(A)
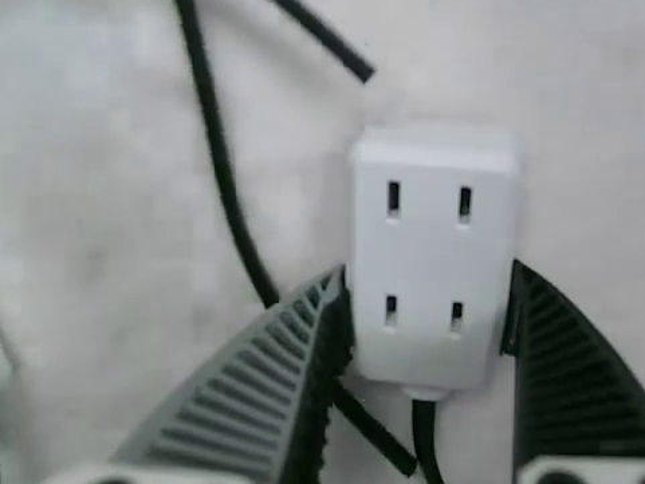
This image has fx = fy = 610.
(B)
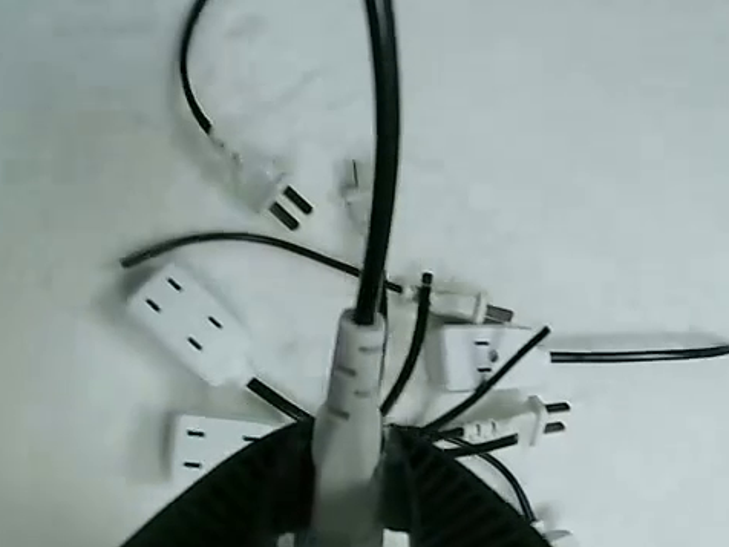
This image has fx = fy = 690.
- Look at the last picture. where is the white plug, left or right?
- left
